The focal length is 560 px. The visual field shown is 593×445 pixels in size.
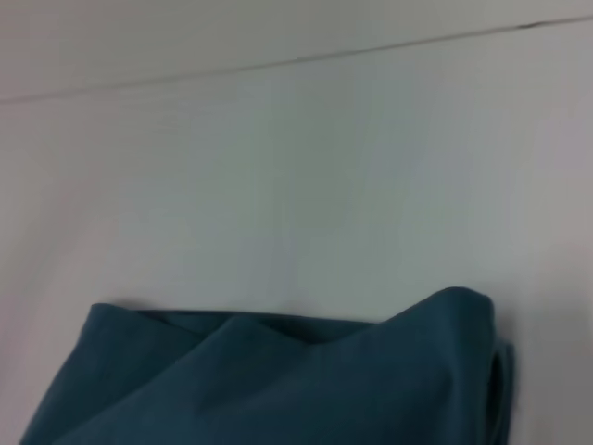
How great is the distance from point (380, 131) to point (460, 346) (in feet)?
0.469

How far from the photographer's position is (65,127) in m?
0.504

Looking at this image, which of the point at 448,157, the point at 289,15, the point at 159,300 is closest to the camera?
the point at 448,157

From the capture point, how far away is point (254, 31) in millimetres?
433

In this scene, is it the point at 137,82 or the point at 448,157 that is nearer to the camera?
the point at 448,157

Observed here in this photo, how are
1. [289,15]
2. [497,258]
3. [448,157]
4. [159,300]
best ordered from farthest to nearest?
[289,15] > [159,300] > [448,157] > [497,258]

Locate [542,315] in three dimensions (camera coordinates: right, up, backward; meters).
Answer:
(0.103, -0.039, -0.242)

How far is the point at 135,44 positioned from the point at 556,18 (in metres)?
0.353

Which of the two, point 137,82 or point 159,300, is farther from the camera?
point 137,82

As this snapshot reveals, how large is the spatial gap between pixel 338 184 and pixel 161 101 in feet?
0.641

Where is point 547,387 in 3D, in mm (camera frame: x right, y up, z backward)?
(99, -66, -228)

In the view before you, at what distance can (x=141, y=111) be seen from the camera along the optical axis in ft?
1.504

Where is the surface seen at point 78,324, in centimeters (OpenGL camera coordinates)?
(-15.1, -6.7, -38.4)

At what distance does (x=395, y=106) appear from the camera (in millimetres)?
335

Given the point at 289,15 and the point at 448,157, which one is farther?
the point at 289,15

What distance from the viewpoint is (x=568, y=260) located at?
248mm

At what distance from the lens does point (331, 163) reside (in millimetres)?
339

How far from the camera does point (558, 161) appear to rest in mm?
272

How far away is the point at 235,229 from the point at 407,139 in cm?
11.8

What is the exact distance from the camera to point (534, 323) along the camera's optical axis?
0.243 metres

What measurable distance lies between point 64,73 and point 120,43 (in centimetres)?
7.2

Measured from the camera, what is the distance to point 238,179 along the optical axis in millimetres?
371

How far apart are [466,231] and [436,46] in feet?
0.414
